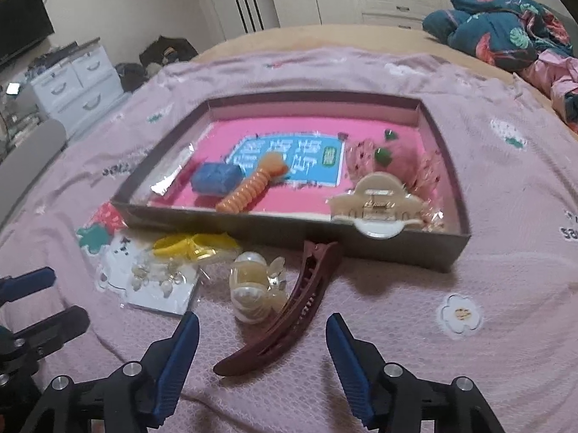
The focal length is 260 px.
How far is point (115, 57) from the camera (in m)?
1.348
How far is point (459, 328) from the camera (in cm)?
12.5
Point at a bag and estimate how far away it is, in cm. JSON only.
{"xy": [193, 244], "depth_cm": 17.9}
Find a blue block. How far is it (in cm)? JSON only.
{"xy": [217, 178], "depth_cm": 22.3}
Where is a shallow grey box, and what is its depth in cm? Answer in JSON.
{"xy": [282, 233], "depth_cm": 17.5}
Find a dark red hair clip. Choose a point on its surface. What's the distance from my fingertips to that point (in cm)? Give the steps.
Where the fingertips would meet: at (264, 325), depth ≈ 12.9 cm
Dark red hair clip: at (286, 312), depth ≈ 14.0 cm
Forward = object depth - fingertip depth = 14.0 - 12.9 = 1.1 cm
Right of the fingertips ≈ 1.2 cm
Down from the fingertips ≈ -0.4 cm
Distance = √(forward² + right² + down²) = √(1.1² + 1.2² + (-0.4)²) = 1.7 cm
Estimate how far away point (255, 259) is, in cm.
14.8
